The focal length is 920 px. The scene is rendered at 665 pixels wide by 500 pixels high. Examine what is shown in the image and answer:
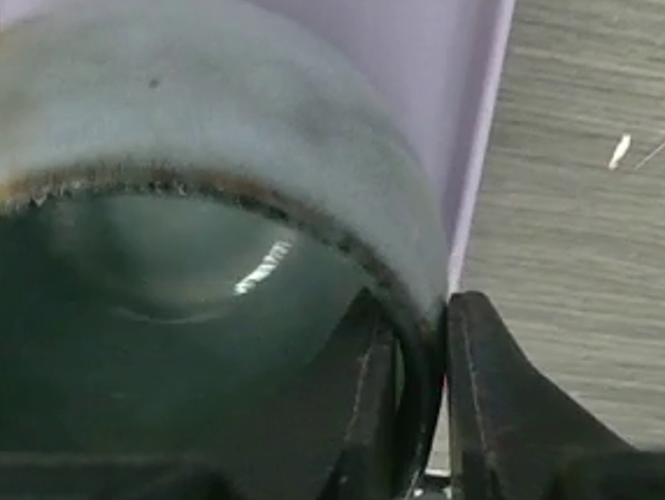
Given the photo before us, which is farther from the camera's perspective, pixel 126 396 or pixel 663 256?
pixel 663 256

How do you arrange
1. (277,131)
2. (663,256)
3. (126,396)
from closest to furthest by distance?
(277,131) → (126,396) → (663,256)

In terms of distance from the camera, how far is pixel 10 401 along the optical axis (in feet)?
0.523

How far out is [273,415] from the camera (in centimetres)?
9.4

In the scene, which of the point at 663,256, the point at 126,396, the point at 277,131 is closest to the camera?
the point at 277,131

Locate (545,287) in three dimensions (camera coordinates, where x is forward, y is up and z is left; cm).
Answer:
(21.3, -0.9, -5.0)

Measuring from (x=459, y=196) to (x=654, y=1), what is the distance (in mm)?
59

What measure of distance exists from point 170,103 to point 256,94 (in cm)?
1.3

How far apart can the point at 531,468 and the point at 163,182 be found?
5.3cm

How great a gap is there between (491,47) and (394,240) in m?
0.082

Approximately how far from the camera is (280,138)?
11.5cm

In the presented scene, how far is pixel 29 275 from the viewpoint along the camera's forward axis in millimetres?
172

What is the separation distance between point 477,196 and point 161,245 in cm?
7.0

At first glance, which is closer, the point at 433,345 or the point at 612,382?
the point at 433,345

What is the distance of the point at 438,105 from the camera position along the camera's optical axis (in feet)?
0.643

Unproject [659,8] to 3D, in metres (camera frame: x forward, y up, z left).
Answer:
(0.182, 0.050, -0.068)

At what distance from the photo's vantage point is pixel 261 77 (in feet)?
0.404

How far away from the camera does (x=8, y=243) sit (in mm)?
167

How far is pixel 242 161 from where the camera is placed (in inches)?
4.33

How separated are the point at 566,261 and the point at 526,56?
50mm

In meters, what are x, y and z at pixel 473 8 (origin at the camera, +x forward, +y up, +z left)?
(0.185, 0.050, -0.029)

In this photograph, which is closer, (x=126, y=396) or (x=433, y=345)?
(x=433, y=345)

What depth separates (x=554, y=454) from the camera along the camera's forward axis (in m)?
0.080
